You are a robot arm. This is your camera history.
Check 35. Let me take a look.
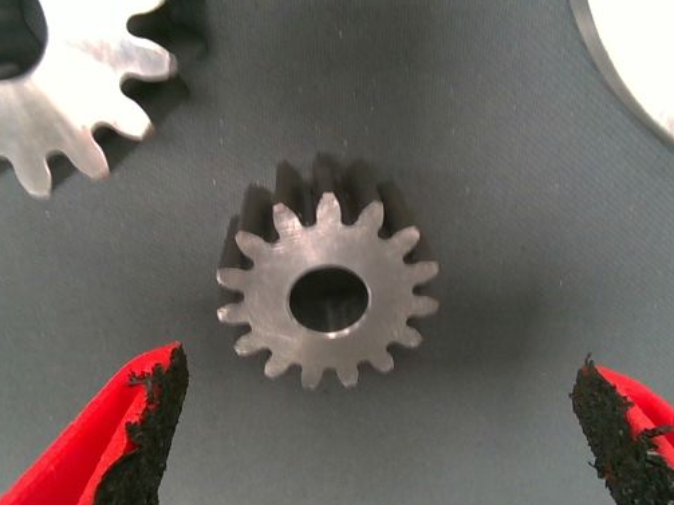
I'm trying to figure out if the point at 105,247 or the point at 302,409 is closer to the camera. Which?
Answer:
The point at 105,247.
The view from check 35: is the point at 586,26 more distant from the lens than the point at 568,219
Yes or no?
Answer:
No.
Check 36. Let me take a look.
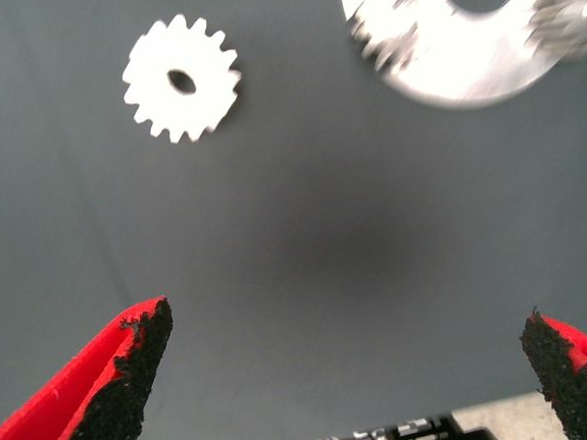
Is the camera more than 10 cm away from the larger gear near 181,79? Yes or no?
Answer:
Yes.
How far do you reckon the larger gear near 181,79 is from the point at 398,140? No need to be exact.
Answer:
About 12 cm.
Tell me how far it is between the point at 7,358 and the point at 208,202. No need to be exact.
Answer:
About 17 cm.
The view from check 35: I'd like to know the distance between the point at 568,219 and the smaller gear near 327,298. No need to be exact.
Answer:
About 6 cm.
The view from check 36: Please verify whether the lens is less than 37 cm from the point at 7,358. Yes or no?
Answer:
Yes.
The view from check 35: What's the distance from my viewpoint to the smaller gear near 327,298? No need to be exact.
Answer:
About 11 cm.
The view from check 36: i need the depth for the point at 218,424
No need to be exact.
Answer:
About 29 cm.
